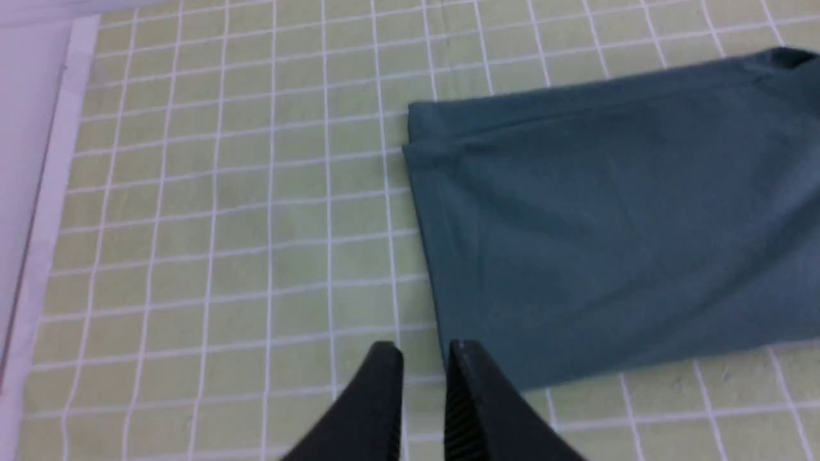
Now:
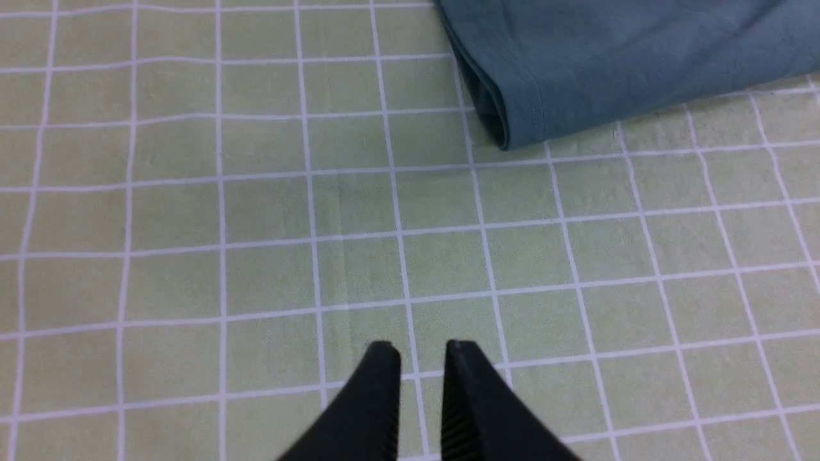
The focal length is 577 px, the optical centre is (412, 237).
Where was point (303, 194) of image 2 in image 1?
hidden
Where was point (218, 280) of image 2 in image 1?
out of view
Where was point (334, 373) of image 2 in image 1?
out of view
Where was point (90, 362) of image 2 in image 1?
out of view
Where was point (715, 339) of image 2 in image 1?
out of view
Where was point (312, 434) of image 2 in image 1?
on the gripper
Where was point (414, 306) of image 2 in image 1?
out of view
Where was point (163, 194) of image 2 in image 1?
hidden
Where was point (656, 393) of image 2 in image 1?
out of view
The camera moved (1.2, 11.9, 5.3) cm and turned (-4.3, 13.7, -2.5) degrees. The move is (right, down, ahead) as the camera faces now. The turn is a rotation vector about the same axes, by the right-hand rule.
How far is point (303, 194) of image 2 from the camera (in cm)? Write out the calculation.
Same point in image 1: hidden, so can't triangulate
Depth by eye: about 32.2 cm
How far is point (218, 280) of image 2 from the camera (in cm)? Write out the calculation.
Same point in image 1: out of view, so can't triangulate
Depth by eye: about 30.1 cm
